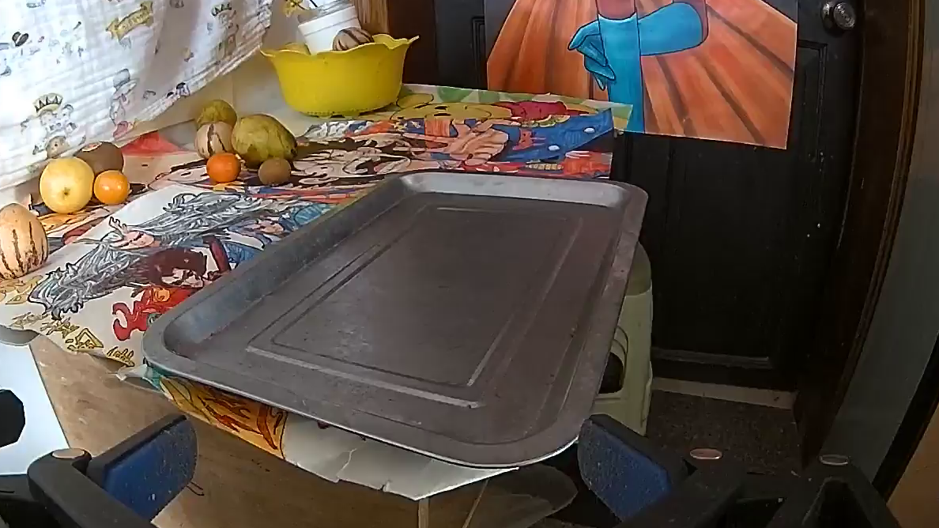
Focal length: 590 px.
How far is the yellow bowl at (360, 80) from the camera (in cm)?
81.2
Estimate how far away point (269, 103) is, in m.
0.864
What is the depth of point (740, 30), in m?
0.855
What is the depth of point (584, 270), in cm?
32.3
